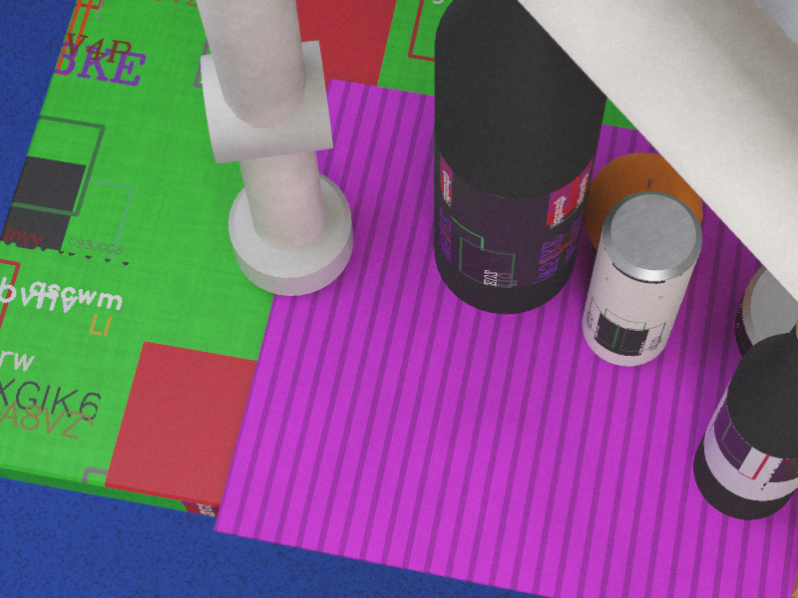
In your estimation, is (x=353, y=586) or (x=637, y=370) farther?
(x=353, y=586)

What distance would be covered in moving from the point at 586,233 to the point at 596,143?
0.17 meters

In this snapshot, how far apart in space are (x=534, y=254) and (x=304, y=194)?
134 mm

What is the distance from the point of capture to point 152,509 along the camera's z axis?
1.84 meters

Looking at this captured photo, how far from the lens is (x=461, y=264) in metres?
0.93

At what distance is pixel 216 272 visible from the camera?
3.247ft

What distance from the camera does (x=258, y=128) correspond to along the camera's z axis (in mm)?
811

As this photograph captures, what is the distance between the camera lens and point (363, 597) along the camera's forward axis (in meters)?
1.80

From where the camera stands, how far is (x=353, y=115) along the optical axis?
3.377 ft

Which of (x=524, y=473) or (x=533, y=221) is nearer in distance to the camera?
(x=533, y=221)

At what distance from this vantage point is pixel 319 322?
972 millimetres

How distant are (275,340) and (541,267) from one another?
0.17 m

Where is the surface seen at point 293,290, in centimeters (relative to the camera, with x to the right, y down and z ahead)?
(-6.4, -0.5, 96.8)

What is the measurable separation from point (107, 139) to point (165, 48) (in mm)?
76

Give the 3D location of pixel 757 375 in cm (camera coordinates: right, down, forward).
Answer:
(17.7, 3.8, 78.4)

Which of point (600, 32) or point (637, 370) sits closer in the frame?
point (600, 32)

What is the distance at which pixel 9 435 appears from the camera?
0.95 meters
